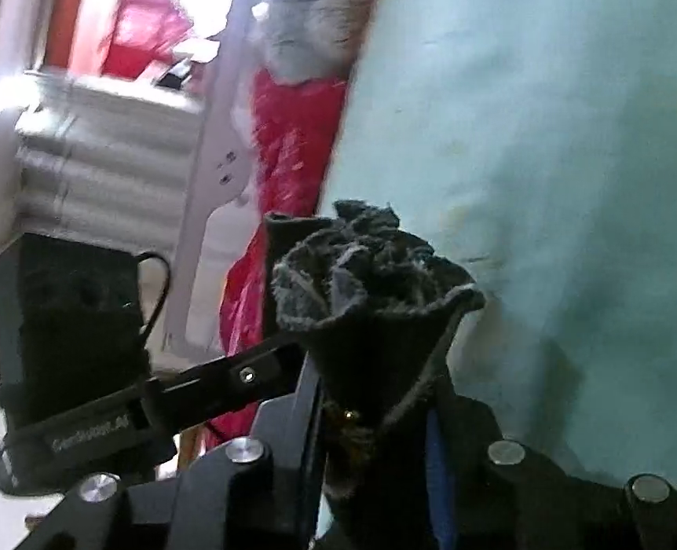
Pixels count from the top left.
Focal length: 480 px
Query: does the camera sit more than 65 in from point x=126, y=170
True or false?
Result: True.
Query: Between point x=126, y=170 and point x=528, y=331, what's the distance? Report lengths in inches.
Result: About 109.0 in.
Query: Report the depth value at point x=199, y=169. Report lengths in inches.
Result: About 74.3 in.
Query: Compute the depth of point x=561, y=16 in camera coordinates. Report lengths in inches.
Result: About 5.8 in.
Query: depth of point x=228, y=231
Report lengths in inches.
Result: About 80.3 in.
